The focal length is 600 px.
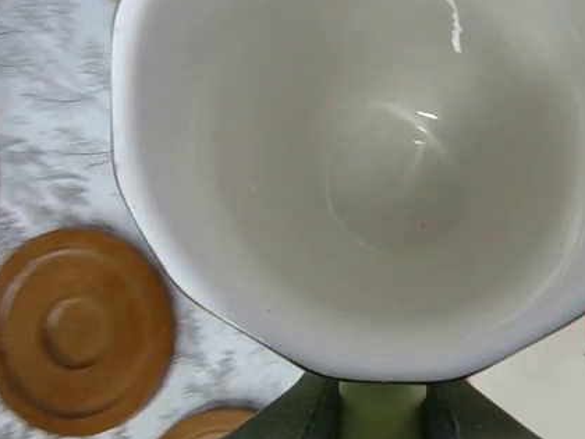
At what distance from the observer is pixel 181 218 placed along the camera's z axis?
3.74 inches

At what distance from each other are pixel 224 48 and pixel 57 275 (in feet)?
0.882

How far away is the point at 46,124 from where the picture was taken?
0.363 meters

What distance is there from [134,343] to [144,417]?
41 millimetres

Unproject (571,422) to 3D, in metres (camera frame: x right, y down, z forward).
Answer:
(0.134, 0.098, 0.266)

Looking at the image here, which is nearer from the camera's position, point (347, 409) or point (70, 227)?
point (347, 409)

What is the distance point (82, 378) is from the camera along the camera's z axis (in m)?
0.332

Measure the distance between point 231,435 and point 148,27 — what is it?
0.061m

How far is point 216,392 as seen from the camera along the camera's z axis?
1.047 ft

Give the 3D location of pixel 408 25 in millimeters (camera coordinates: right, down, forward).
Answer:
(21, -34, 108)

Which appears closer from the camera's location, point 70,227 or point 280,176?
point 280,176

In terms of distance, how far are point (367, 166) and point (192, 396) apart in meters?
0.236

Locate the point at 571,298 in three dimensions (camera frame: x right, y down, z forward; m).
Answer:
(0.040, 0.011, 0.081)

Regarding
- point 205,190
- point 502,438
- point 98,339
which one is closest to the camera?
point 502,438

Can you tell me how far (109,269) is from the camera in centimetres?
33.2

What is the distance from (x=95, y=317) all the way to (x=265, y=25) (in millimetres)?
264

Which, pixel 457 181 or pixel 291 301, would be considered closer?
pixel 291 301

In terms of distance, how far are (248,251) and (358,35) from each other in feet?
0.143

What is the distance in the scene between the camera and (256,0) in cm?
10.3

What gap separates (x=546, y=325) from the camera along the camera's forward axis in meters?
0.082

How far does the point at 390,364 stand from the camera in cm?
8.6

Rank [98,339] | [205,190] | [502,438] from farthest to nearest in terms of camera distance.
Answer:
1. [98,339]
2. [205,190]
3. [502,438]

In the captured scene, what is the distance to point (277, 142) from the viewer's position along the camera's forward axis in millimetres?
113
